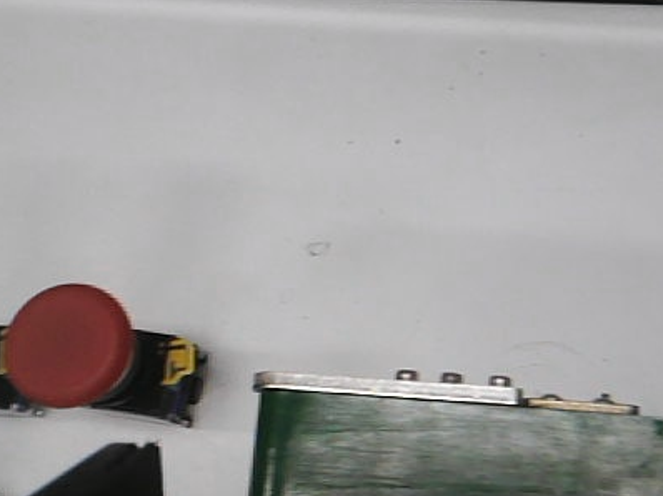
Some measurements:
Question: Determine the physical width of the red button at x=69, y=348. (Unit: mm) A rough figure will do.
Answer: 36 millimetres

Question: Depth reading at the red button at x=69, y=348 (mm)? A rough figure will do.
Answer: 242 millimetres

